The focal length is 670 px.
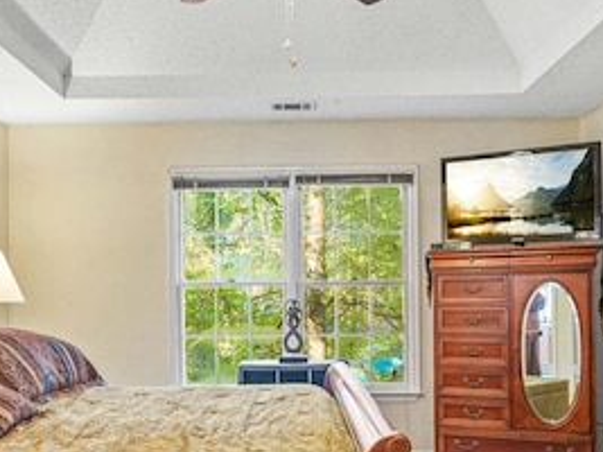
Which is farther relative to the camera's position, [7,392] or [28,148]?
[28,148]

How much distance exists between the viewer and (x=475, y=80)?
462 cm

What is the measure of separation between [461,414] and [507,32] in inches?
96.0

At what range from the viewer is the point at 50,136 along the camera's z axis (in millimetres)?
5081

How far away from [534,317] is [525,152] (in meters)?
1.13

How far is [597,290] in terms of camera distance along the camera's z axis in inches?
173

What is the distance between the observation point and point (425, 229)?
16.6 ft

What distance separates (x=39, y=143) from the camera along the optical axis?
16.6ft

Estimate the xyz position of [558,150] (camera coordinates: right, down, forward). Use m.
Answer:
(1.68, -0.47, 4.55)

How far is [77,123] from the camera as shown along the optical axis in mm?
5051

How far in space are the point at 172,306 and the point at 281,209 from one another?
1.10 m

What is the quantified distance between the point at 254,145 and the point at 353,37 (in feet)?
3.59

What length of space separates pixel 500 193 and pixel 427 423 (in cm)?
174

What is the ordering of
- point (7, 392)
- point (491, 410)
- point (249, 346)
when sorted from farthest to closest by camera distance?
point (249, 346)
point (491, 410)
point (7, 392)

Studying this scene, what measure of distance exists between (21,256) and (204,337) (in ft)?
4.86

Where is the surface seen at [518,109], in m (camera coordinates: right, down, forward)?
(1.51, -0.78, 4.90)

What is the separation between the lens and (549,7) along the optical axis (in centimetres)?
394

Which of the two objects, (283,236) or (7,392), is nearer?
(7,392)

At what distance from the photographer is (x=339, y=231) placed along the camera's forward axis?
5134 millimetres

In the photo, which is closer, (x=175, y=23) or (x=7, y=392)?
(x=7, y=392)

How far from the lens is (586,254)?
421 centimetres

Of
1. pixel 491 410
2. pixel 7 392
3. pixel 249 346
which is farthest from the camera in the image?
pixel 249 346

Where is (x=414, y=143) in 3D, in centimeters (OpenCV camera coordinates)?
(83, -58, 510)
